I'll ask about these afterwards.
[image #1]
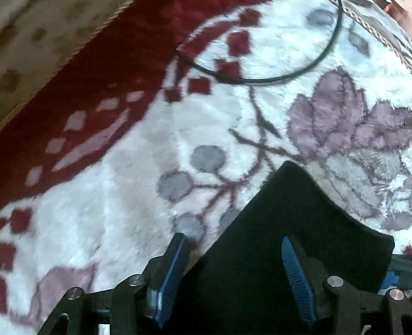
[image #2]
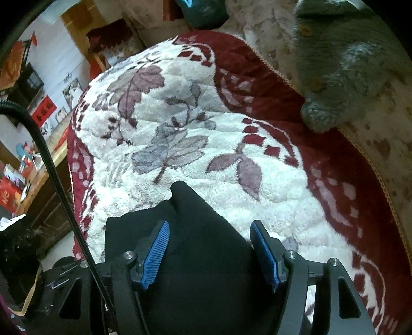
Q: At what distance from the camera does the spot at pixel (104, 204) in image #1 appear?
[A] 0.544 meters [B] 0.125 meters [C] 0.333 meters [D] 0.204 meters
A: B
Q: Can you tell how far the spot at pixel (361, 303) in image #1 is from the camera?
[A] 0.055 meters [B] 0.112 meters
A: A
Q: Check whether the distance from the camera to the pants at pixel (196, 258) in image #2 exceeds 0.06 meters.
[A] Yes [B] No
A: A
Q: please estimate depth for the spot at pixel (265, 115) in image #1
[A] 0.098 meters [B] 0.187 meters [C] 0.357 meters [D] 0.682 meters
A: B
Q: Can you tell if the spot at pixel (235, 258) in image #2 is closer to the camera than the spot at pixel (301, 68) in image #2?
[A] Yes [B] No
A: A
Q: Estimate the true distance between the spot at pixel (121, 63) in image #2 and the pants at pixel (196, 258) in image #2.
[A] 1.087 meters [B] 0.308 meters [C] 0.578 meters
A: C
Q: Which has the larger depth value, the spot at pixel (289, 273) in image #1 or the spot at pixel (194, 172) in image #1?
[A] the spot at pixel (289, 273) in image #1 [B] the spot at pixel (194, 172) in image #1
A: B
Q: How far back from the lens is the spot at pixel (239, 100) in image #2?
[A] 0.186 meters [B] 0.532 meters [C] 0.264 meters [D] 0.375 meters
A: C
